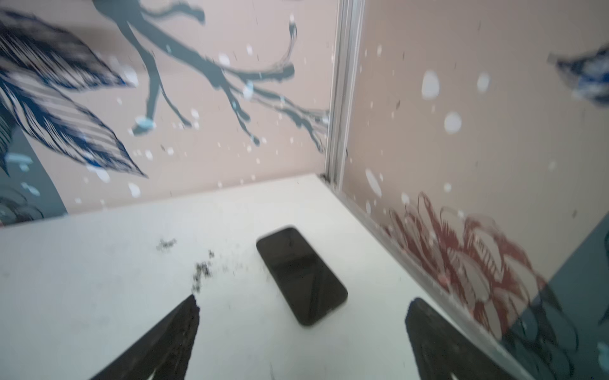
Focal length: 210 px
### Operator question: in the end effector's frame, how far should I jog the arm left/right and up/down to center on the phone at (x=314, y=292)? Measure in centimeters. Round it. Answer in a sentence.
Move the gripper 2 cm to the right and 15 cm down.

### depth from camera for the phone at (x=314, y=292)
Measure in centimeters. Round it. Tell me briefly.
Maybe 28 cm.

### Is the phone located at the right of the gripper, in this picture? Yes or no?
Yes.

